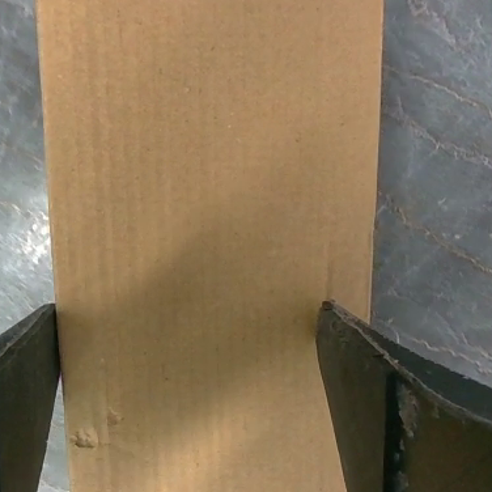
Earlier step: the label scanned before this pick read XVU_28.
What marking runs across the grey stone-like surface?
Thin brownish veins
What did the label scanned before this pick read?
XVU_28
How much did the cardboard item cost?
Can't tell from the photo
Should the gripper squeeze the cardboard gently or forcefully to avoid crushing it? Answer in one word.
Gently
